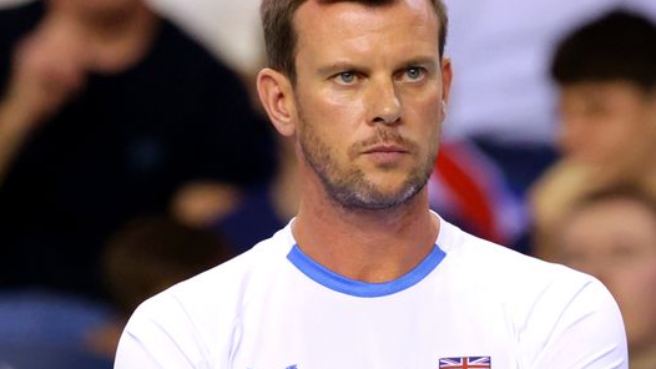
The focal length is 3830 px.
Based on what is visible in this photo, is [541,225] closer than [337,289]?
No

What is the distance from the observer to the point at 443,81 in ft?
22.1

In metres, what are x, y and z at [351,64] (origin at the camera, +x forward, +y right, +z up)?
(6.43, 0.04, 0.20)

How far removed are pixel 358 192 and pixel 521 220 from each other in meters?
7.66

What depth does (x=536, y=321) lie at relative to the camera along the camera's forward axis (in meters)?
6.75

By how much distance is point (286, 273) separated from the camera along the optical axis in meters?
6.91

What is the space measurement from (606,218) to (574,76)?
115 centimetres

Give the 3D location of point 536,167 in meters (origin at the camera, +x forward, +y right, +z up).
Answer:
(15.02, 0.82, 0.07)

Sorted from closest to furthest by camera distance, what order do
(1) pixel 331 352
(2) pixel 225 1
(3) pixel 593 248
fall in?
(1) pixel 331 352 → (3) pixel 593 248 → (2) pixel 225 1

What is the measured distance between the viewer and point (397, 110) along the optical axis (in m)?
6.36

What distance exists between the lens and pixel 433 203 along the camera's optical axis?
13857 mm

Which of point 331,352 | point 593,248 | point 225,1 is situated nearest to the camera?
point 331,352

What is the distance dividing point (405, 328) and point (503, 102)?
28.5 feet

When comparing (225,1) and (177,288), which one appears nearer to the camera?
(177,288)

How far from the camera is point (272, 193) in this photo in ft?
46.0

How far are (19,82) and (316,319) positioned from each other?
23.5 feet

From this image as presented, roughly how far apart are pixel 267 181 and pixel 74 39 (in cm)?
105

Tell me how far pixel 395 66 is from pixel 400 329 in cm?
54

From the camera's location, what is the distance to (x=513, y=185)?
14910mm

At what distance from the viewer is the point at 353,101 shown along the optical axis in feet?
21.1

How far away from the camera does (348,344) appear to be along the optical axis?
6.71m

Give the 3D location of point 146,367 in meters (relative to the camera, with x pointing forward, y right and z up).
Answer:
(6.71, -0.32, -0.32)
